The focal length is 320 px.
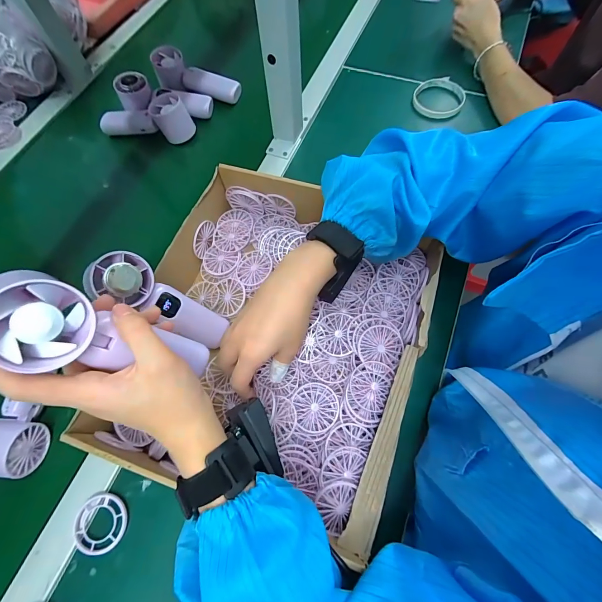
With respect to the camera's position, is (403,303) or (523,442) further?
(403,303)

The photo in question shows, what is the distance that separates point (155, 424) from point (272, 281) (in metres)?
0.153

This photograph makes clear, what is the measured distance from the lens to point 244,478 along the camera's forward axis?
0.239 meters

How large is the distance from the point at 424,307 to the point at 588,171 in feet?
0.523

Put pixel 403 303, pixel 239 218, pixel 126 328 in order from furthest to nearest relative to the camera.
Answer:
pixel 239 218 > pixel 403 303 > pixel 126 328

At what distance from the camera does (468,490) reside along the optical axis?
0.767ft

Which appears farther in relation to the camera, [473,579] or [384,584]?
[384,584]

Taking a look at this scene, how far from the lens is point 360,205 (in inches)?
11.81

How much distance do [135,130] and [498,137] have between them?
538 mm

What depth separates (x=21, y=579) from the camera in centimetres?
32.0

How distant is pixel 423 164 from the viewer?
311 millimetres

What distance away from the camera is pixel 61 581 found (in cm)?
32.2

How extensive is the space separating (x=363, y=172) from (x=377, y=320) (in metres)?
0.158

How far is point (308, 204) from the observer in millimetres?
422

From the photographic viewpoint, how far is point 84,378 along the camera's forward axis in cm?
20.7

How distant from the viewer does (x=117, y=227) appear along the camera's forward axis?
2.246 feet

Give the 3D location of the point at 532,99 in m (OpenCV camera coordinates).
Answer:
(0.355, -0.308, 0.492)

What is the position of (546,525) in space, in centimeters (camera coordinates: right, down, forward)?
(14.0, 12.8, 18.4)

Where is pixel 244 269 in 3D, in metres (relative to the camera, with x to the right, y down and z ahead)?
(-0.074, -0.041, 0.424)

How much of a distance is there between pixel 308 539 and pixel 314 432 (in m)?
0.121

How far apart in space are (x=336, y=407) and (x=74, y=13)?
842 millimetres

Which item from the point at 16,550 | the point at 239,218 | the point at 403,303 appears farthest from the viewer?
the point at 16,550

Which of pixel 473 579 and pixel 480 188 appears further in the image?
pixel 480 188
